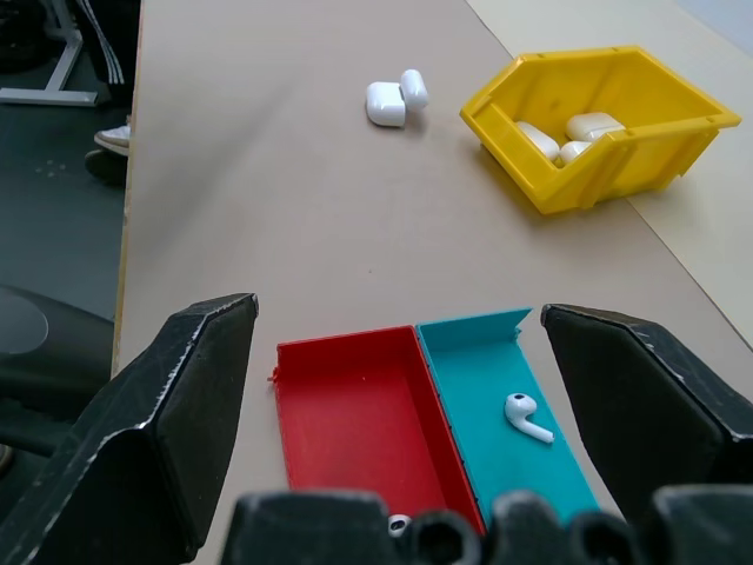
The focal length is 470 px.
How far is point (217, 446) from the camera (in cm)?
7.2
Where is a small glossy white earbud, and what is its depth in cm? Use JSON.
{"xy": [519, 405], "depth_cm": 23.4}
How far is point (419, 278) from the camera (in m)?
0.294
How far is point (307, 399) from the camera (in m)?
0.229
